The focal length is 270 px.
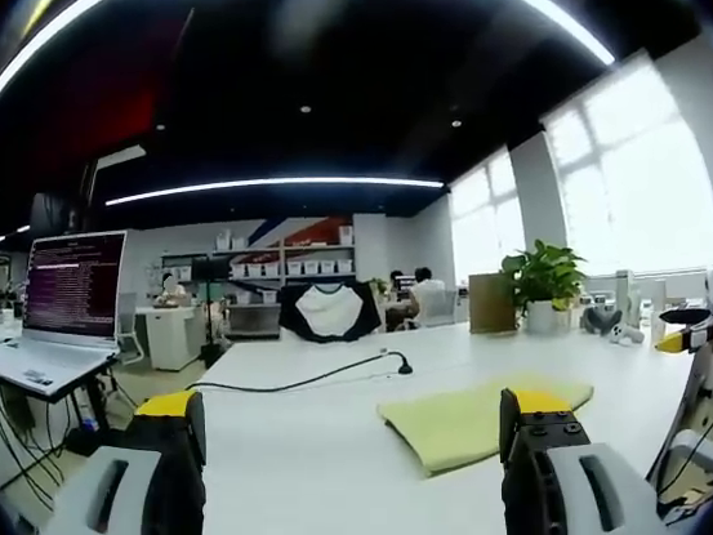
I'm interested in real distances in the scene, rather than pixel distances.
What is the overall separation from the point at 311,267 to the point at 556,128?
4624 mm

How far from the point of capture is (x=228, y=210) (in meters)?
5.019

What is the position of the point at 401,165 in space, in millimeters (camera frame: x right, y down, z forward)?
(655, -1481, 3712)

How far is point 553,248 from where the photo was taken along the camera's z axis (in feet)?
2.698

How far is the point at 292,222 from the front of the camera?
531.1cm

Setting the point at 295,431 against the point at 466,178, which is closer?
the point at 295,431

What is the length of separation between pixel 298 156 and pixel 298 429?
3.391 metres

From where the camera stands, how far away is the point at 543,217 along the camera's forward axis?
241.4 centimetres

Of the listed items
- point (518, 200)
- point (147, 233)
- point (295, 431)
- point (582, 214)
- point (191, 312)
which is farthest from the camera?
point (147, 233)

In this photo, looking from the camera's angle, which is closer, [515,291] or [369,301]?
[515,291]

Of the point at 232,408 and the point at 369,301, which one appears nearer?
the point at 232,408

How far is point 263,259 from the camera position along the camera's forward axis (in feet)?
16.798

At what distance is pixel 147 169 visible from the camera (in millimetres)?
2618

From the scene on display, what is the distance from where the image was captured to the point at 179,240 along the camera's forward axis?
4761 mm

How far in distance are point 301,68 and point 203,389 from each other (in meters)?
2.276

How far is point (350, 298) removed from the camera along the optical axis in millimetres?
1324

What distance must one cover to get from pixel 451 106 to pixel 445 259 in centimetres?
289.7

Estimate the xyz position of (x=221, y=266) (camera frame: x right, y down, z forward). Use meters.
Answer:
(-1.944, -0.027, 3.556)

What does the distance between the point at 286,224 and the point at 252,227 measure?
726 mm

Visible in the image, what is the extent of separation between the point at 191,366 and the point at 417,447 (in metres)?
3.566

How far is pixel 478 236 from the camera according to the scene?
12.296ft

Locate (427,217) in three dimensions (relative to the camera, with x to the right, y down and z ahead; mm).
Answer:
(1440, -1025, 5322)

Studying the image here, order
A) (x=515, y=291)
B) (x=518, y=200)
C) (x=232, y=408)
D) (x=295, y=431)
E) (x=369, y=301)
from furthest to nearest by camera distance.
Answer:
(x=518, y=200) > (x=369, y=301) > (x=515, y=291) > (x=232, y=408) > (x=295, y=431)
